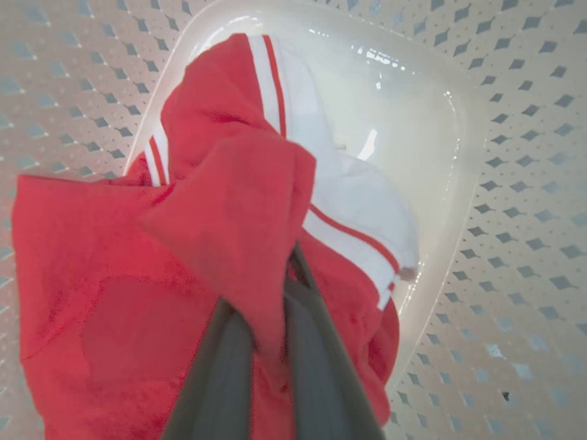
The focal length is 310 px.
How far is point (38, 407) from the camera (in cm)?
14.8
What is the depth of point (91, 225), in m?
0.15
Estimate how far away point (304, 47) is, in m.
0.17
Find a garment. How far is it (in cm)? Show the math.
Location: (105, 318)
Edges: (16, 260), (414, 236)
Apparent size = sqrt((414 - 16)**2 + (260 - 236)**2) = 399 px
Physical size ~ 19.5 cm
Depth = focal length * physical size / apparent size = 310 * 19.5 / 399 = 15.2 cm
